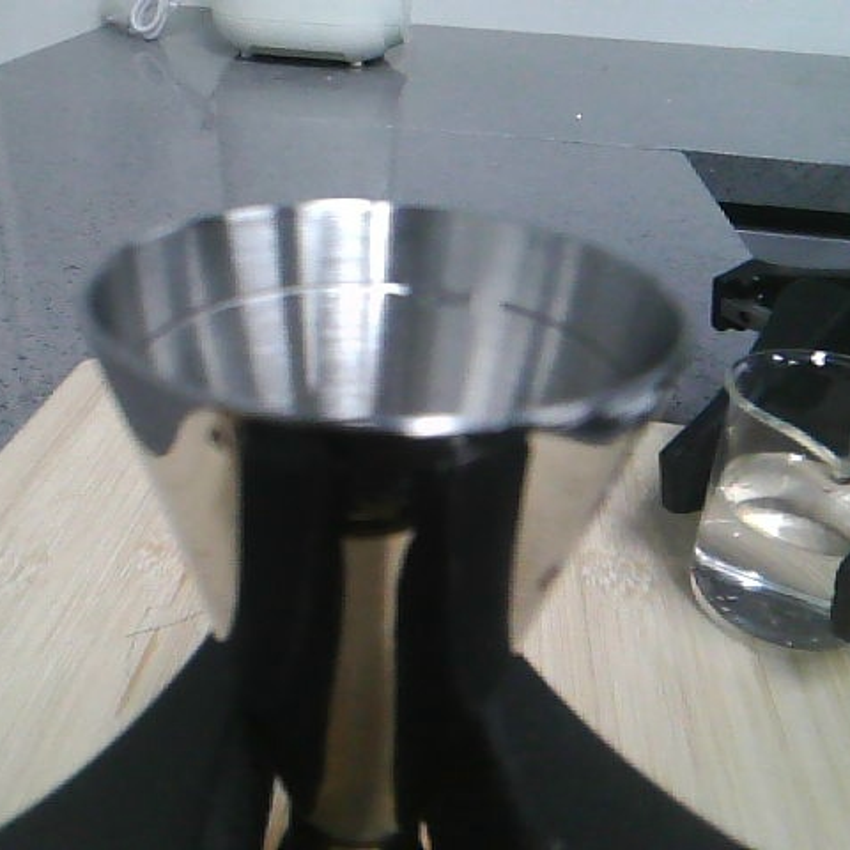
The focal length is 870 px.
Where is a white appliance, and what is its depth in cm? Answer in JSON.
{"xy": [346, 30], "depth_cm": 88.9}
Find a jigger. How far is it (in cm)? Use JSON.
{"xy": [385, 402], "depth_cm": 11.8}
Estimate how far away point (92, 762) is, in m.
0.068
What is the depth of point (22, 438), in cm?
27.8
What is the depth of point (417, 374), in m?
0.119
